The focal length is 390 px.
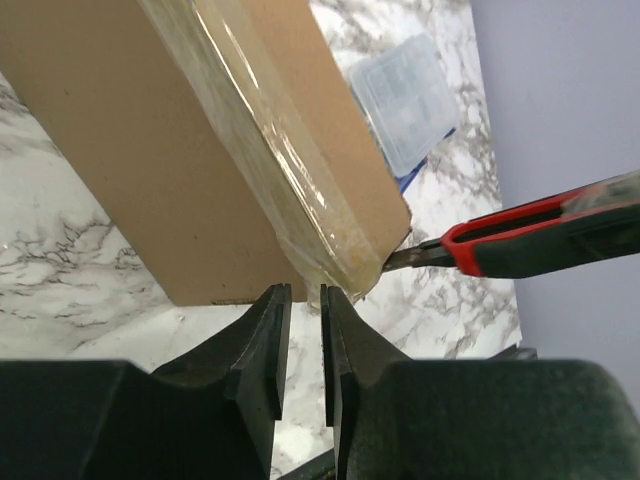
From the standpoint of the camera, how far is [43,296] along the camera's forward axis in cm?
23.8

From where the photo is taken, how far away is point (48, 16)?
171 mm

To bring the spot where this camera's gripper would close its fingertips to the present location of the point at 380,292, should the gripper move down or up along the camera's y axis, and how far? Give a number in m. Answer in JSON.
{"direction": "down", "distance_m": 0.038}

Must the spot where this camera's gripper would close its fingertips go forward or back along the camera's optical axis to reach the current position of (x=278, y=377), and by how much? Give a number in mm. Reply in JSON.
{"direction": "back", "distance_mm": 45}

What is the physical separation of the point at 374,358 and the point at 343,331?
17mm

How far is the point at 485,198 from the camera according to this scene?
720 mm

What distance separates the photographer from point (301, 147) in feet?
0.482

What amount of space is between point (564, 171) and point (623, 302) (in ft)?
0.817

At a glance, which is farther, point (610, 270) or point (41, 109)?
point (610, 270)

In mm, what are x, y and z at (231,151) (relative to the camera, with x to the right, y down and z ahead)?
(-36, -36, 151)

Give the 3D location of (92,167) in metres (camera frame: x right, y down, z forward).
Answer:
(-0.142, -0.048, 0.239)

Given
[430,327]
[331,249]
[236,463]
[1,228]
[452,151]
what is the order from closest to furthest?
[236,463]
[331,249]
[1,228]
[430,327]
[452,151]

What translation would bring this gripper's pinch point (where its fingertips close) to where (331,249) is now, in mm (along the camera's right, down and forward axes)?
(10, -17, 4)

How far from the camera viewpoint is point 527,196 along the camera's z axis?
0.759 meters

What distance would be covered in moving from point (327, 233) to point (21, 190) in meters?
0.207

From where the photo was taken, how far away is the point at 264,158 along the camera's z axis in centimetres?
14.2

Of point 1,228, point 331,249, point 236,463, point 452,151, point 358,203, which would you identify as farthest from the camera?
point 452,151

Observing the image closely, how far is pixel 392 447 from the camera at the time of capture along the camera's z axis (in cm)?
3.0

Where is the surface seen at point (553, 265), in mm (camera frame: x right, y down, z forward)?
(79, 7, 133)

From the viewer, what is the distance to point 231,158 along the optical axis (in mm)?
154

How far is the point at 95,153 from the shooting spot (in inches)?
8.82

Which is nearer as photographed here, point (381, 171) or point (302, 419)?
point (381, 171)

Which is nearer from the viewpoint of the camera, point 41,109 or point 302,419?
point 41,109

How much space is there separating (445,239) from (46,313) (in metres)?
0.237

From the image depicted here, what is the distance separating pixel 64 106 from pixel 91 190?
0.206 feet

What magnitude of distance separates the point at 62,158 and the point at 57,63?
0.270 ft

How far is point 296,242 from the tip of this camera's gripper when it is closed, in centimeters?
2.3
